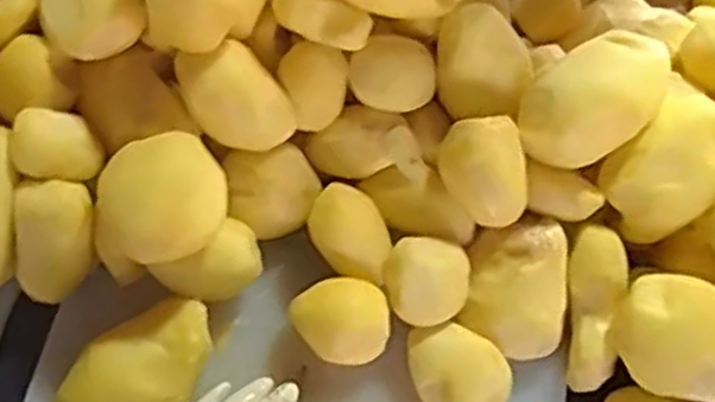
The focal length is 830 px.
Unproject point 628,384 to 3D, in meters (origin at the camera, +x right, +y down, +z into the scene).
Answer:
(0.174, 0.119, 0.574)

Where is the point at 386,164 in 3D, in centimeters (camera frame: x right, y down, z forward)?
(1.9, -2.6, 57.7)

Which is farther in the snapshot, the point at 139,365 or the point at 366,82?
the point at 366,82

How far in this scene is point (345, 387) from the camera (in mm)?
563

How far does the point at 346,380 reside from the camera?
565 millimetres

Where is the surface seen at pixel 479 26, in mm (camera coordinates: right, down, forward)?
(80, -117, 562)

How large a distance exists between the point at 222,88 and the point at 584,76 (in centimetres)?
23.6

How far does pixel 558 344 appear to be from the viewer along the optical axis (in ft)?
1.895

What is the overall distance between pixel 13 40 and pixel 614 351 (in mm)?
445

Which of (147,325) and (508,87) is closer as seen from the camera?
(147,325)

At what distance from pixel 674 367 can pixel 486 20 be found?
0.815 feet

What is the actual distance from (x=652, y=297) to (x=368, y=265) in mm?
176

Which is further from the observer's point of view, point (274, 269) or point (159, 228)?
point (274, 269)

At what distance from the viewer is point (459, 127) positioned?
567mm

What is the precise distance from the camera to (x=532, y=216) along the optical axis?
0.587m

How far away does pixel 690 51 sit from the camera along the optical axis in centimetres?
65.0

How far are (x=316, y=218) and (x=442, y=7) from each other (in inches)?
6.53

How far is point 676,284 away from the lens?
1.807 feet

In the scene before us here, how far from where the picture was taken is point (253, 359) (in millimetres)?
560

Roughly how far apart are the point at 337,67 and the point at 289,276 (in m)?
0.151

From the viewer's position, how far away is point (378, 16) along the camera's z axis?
0.563m
